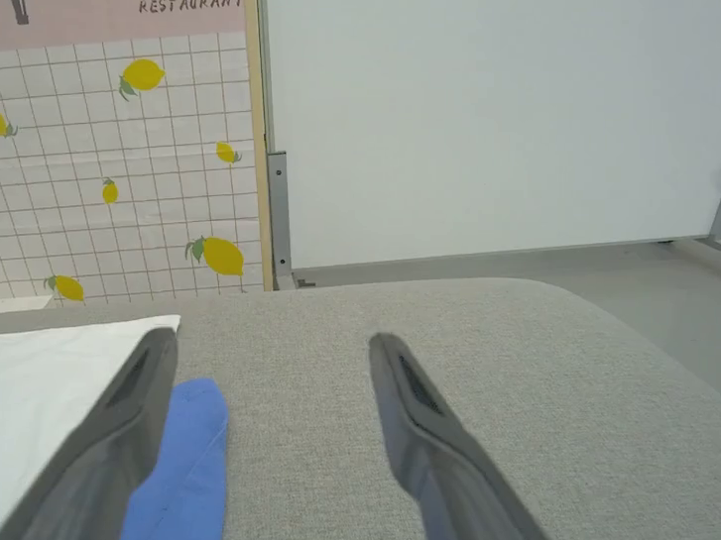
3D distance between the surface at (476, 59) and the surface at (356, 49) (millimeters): 257
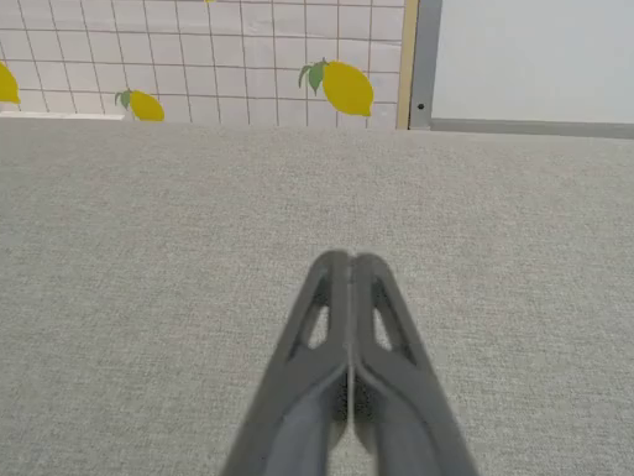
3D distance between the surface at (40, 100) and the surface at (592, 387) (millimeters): 1009
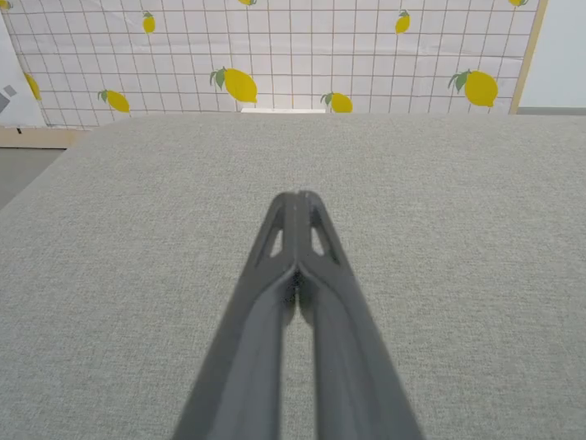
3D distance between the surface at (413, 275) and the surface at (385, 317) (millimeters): 41
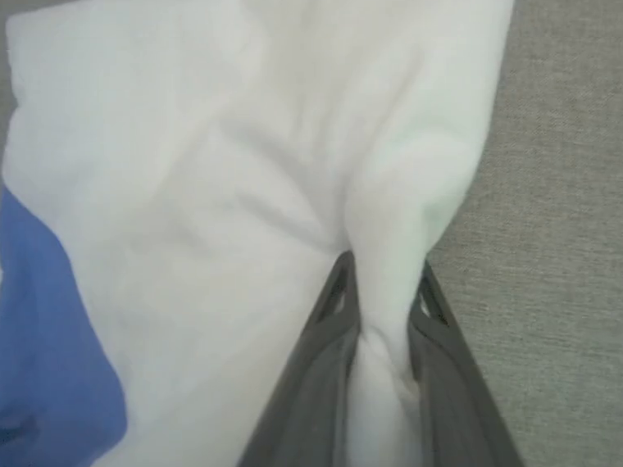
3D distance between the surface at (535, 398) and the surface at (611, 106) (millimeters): 106
